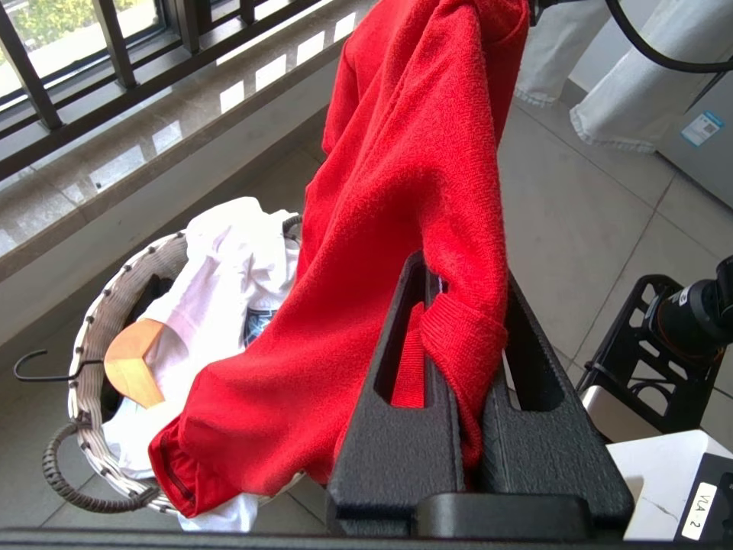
Which is more close to camera, point (730, 134) or point (303, 46)?
Point (303, 46).

What's the distance from my viewpoint to point (213, 101)? Round it.
Approx. 93 cm.

Which is closest to the camera between point (266, 184) and point (660, 183)?
Point (266, 184).

Point (172, 221) is how far from the camera? Round it.
Approx. 105 cm.

Find the depth of point (592, 217). Round it.
Approx. 134 cm.

